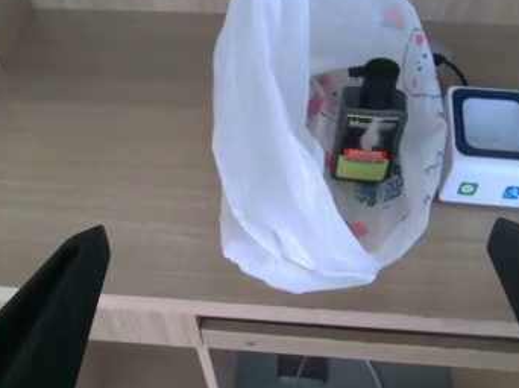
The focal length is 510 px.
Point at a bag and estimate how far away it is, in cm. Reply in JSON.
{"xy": [316, 229], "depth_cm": 37.1}
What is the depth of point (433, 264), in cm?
48.9
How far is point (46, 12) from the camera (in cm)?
73.4
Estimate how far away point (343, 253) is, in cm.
36.6
